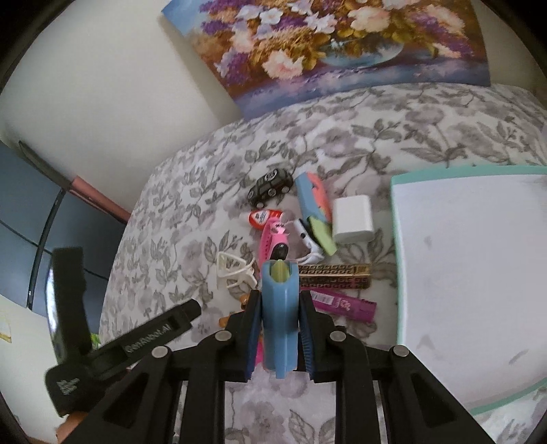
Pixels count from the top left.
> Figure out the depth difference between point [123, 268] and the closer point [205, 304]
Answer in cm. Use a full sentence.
In this image, point [123, 268] is behind point [205, 304] by roughly 22.0 cm.
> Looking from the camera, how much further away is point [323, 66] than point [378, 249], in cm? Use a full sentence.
Behind point [378, 249], at a greater camera distance, sits point [323, 66], by 9.9 cm.
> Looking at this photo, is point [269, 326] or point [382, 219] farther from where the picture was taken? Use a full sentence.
Measured from the camera, the farther of point [269, 326] and point [382, 219] is point [382, 219].
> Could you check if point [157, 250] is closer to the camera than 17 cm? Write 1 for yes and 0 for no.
0
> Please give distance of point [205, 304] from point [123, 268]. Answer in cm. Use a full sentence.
The Euclidean distance from point [205, 304] to point [123, 268] measures 41.7 cm.
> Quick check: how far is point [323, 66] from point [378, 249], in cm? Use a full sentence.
The direct distance between point [323, 66] and point [378, 249] works out to 35.9 cm.
